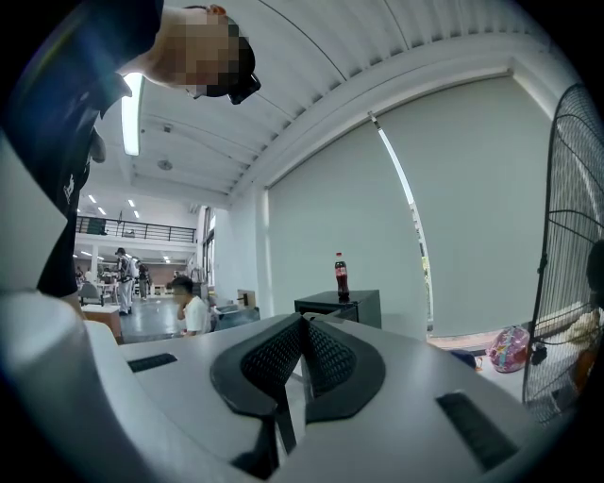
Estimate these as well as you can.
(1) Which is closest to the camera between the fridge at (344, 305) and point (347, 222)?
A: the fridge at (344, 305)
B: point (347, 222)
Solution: A
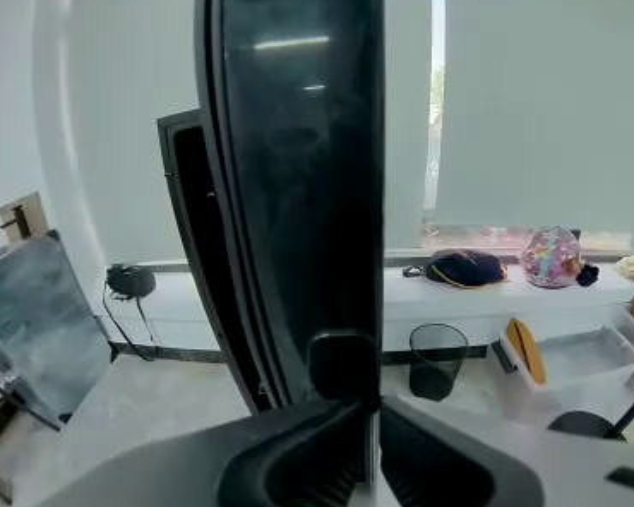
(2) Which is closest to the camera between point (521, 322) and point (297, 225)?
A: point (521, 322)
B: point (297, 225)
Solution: B
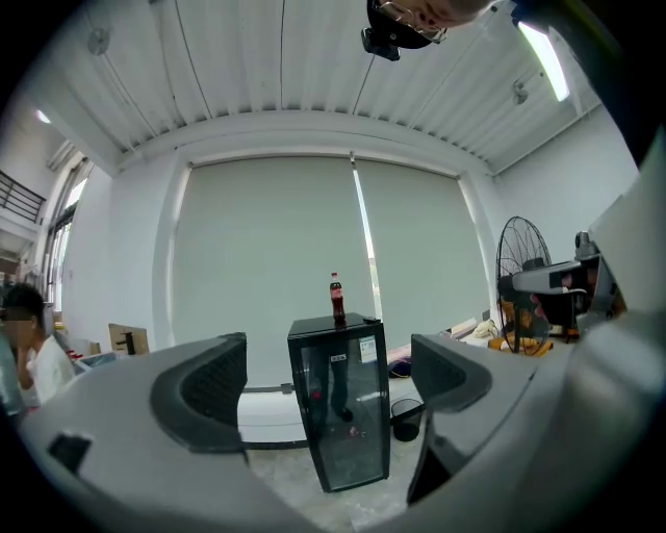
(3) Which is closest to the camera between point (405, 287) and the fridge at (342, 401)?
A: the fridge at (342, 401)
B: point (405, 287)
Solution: A
